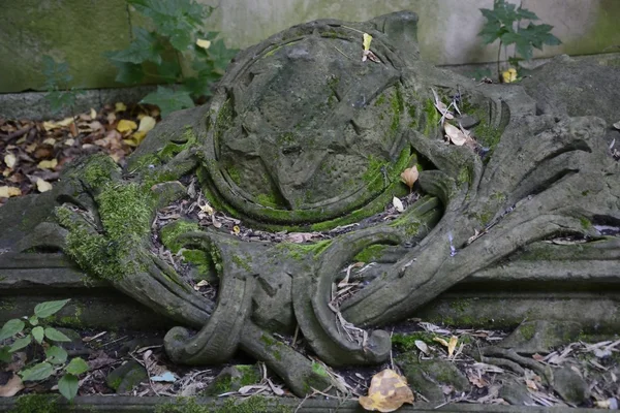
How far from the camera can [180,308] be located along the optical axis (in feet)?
7.89

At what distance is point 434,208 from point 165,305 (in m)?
1.07

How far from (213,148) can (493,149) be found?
46.4 inches

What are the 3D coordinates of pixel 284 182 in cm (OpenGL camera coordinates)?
(-10, 10, -275)

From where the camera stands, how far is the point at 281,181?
108 inches

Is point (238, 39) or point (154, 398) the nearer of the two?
point (154, 398)

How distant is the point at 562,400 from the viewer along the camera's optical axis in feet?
6.97

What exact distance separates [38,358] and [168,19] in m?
2.18

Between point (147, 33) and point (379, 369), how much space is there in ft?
9.10

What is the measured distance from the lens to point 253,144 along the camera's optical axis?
283 cm

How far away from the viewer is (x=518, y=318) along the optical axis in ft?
7.82

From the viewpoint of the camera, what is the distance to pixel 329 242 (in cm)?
253

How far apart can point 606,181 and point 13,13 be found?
3.73m

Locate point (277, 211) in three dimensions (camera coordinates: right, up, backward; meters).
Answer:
(-0.13, -0.02, -2.75)

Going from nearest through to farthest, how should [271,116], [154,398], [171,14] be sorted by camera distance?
[154,398], [271,116], [171,14]

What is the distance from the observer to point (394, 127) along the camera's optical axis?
114 inches

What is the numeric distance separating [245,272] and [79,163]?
1.16 meters

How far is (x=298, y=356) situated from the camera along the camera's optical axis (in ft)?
7.45

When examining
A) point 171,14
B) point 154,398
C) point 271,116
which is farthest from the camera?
point 171,14

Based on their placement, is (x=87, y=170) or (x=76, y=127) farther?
(x=76, y=127)

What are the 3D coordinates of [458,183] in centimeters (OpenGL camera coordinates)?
(57, 9, -265)

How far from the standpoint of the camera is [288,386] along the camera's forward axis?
225cm

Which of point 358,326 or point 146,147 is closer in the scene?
point 358,326
